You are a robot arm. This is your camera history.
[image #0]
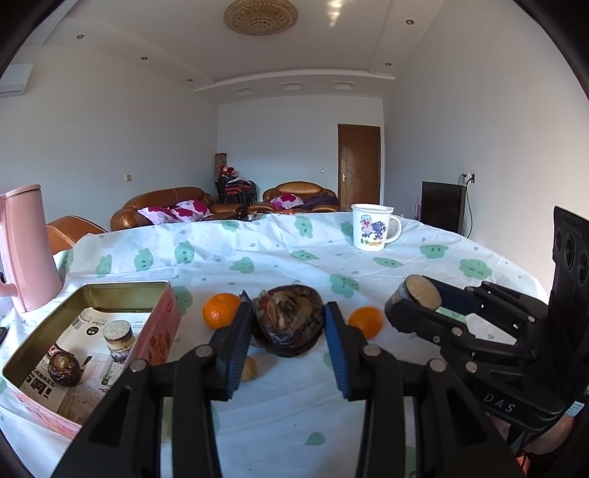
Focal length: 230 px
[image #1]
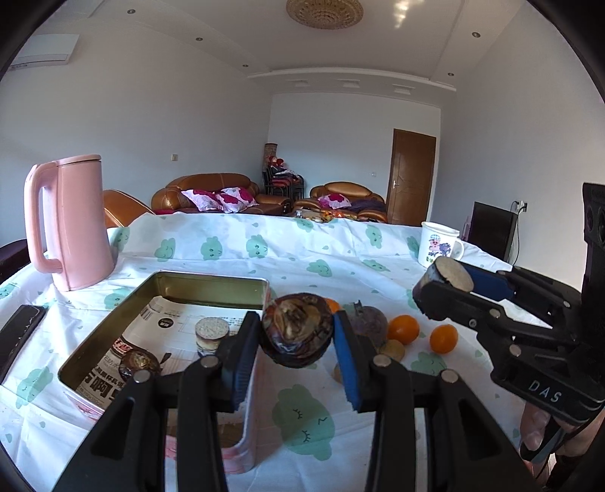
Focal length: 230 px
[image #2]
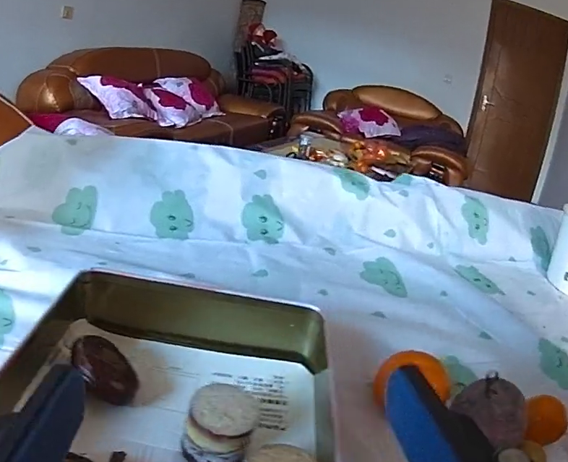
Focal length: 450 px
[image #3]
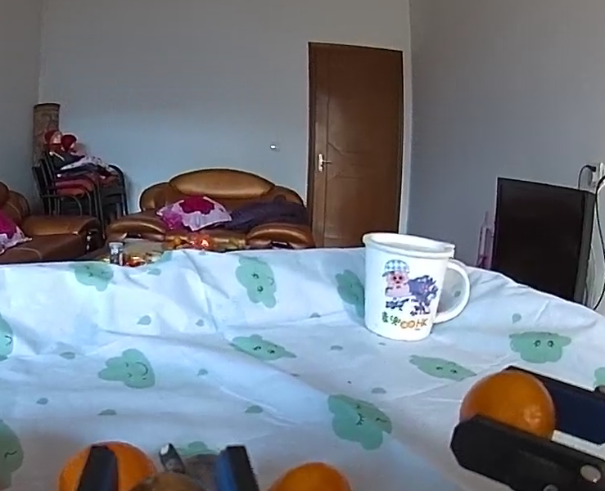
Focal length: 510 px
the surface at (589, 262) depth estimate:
161 centimeters
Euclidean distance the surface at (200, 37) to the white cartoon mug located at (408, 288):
444 centimeters
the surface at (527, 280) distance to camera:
191 centimeters
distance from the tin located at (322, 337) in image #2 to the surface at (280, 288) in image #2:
12 centimeters
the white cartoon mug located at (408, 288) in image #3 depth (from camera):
50 centimeters
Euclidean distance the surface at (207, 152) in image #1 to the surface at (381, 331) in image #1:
355 centimeters
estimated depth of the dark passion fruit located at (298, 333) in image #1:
10 centimeters
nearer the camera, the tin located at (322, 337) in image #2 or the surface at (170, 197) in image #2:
the tin located at (322, 337) in image #2
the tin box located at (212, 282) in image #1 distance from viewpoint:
27 centimeters
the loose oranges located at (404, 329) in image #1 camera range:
23 centimeters
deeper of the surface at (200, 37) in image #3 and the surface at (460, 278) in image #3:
the surface at (200, 37) in image #3
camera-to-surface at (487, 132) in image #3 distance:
299 centimeters
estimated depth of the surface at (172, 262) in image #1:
39 centimeters
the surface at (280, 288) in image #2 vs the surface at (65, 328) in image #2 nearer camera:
the surface at (65, 328) in image #2
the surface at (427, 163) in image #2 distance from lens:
338 centimeters
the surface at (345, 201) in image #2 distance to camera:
49 centimeters
